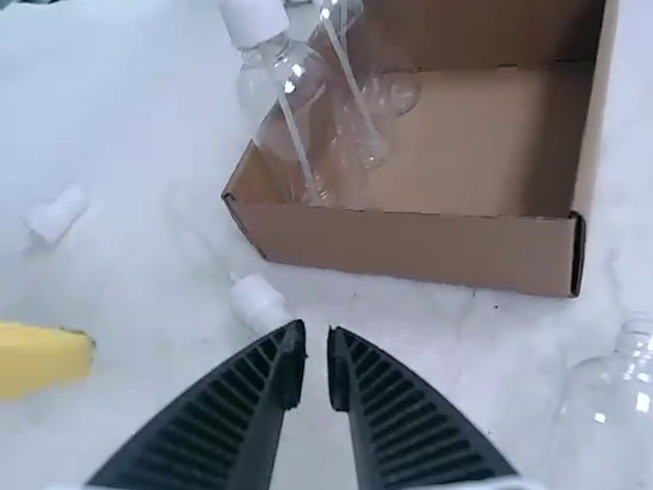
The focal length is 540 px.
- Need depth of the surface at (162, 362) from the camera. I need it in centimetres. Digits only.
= 26.2
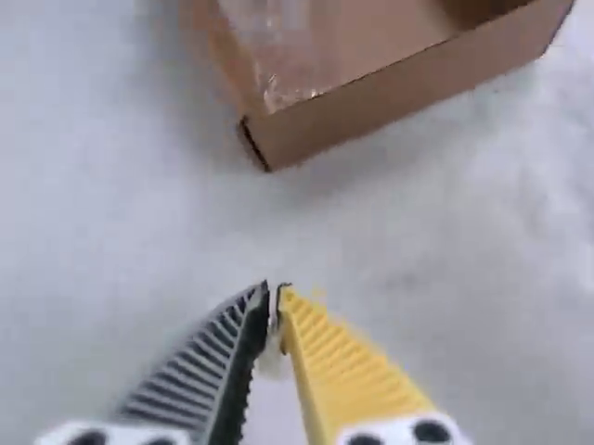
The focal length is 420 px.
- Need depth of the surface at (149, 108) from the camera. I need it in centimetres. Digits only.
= 23.5
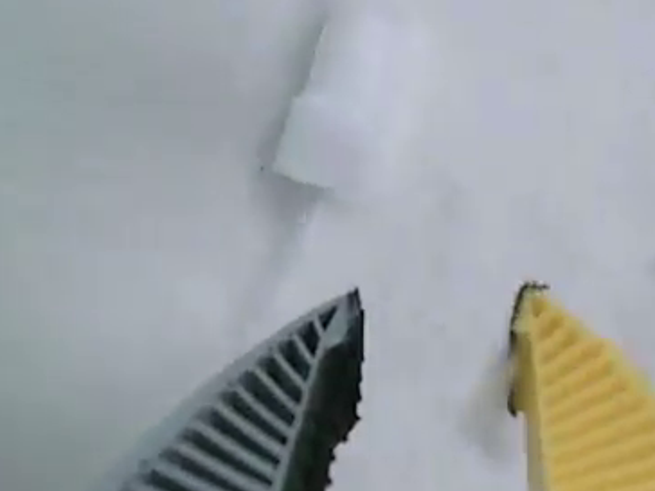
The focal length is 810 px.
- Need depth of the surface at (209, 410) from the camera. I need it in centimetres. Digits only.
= 10.5
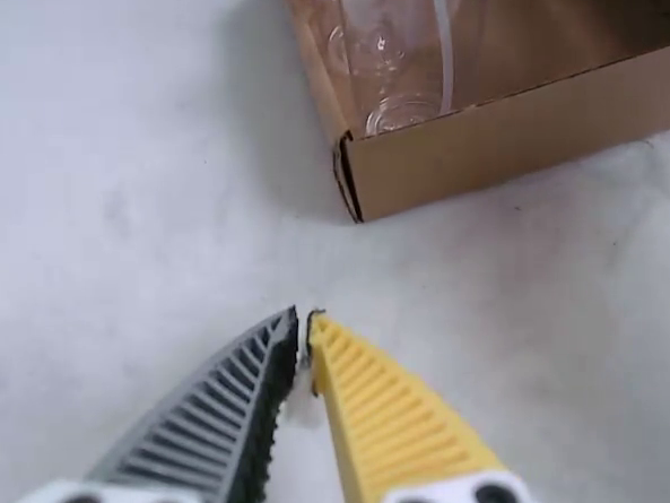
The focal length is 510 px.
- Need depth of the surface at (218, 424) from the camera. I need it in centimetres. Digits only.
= 9.2
